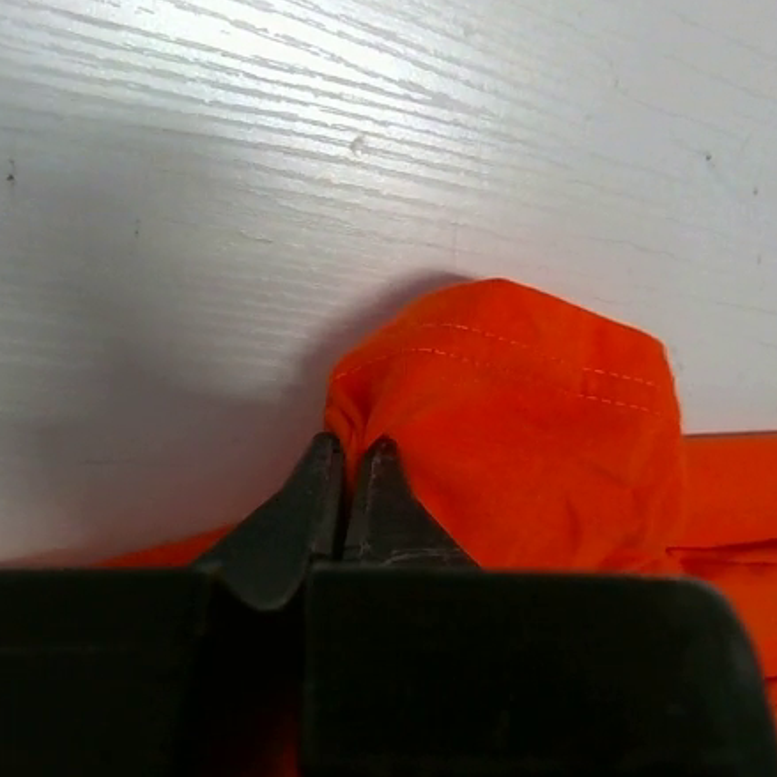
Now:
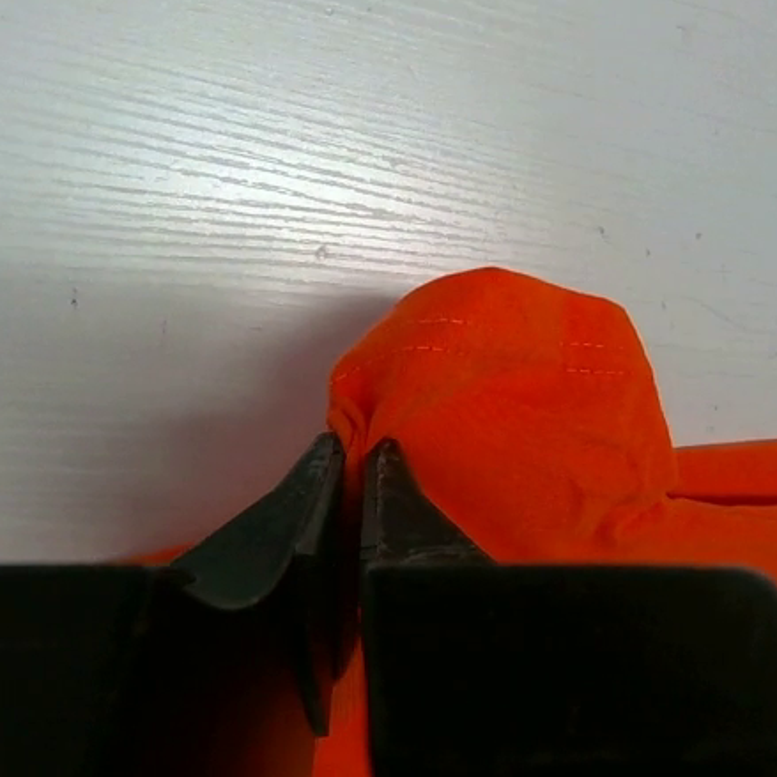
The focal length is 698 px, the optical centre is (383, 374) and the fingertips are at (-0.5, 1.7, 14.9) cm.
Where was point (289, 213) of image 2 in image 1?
[321, 85]
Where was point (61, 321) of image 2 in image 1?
out of view
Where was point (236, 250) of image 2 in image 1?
[243, 129]
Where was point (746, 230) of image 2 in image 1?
out of view
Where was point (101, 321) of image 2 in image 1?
[49, 210]
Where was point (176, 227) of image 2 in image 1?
[162, 85]
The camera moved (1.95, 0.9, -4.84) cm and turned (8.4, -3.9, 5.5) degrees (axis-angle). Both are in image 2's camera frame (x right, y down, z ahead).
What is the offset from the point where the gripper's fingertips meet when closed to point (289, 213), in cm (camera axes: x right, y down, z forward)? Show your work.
In image 1: (321, 85)
Lens distortion: small
Corrected for the turn = (321, 85) rotated by (-8.4, 3.9, -5.5) degrees = (349, 204)
Shift in x = 349 - 289 = 60 px
Pixels from centre = 349 - 383 = -34 px
Depth = (focal length * move right - pixels from centre * move ahead) / shift = (698 * 1.95 - (-34) * (-4.84)) / 60 = (1361.1 - 164.56) / 60 = 1196.54 / 60 = 19.9 cm
Right of the camera = (x - centre x) * depth / focal length = (289 - 383) * 19.9 / 698 = -2.7 cm
Down from the camera = (y - centre y) * depth / focal length = (213 - 374) * 19.9 / 698 = -4.6 cm
From the fingertips = (right, down, depth) - fingertips = (-2.7, -4.6, 19.9) - (-0.5, 1.7, 14.9) = (-2.2, -6.3, 5.0) cm
Is that point where the fingertips would close? no
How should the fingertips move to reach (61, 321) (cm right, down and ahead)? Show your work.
In image 1: out of view, so can't triangulate
Depth by eye ≈ 19.1 cm
Right of the camera = (x - centre x) * depth / focal length = (61 - 383) * 19.1 / 698 = -8.8 cm
Down from the camera = (y - centre y) * depth / focal length = (321 - 374) * 19.1 / 698 = -1.5 cm
From the fingertips = (right, down, depth) - fingertips = (-8.8, -1.5, 19.1) - (-0.5, 1.7, 14.9) = (-8.3, -3.2, 4.2) cm
Is that point where the fingertips would close? no
